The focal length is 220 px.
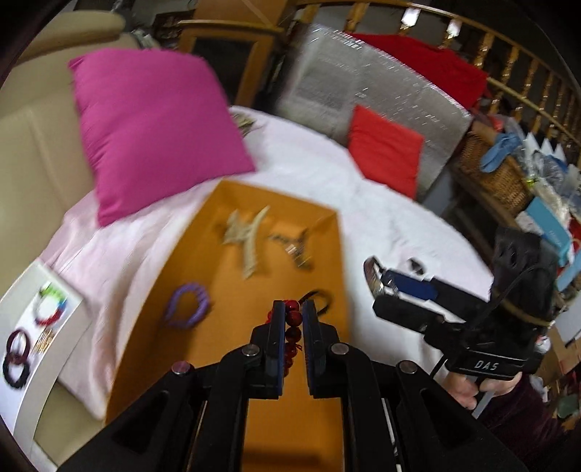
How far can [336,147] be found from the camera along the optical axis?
0.702m

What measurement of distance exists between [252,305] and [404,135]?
3.572 ft

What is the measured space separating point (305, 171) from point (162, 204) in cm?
42.0

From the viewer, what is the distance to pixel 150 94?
24.7cm

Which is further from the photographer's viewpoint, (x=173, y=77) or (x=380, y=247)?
(x=380, y=247)

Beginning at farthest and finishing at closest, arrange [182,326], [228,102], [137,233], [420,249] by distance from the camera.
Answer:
1. [228,102]
2. [420,249]
3. [137,233]
4. [182,326]

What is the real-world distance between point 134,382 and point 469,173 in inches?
50.82

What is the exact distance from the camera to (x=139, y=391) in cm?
14.9

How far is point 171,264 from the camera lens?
0.217 meters

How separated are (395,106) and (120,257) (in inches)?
47.84

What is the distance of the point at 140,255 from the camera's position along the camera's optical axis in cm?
25.0

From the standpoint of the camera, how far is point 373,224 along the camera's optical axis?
500 mm

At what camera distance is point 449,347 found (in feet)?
0.355

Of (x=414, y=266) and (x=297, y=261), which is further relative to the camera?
(x=414, y=266)

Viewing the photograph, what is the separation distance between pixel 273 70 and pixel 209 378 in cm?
113.5

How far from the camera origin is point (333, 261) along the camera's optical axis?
0.983 ft

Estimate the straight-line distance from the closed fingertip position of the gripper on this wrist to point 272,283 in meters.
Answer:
0.161

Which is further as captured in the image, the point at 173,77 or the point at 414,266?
the point at 414,266

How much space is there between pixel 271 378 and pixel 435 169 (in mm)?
1365

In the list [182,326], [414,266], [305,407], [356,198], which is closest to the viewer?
[305,407]

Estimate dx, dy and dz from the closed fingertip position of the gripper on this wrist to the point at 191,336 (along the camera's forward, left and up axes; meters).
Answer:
(0.080, 0.105, -0.059)

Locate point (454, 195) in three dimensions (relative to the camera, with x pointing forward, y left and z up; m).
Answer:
(1.125, -1.067, 0.349)

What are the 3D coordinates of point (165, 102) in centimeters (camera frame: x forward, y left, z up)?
(27.3, 21.1, 24.9)

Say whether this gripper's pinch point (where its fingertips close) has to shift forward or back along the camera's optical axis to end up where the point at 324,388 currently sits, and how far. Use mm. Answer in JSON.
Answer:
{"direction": "back", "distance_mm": 66}

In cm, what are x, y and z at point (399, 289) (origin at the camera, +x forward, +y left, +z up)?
(19.7, -10.7, -4.0)

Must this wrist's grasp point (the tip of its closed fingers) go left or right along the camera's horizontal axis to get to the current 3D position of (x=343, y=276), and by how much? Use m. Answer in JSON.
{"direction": "right", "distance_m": 0.064}

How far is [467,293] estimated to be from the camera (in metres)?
0.164
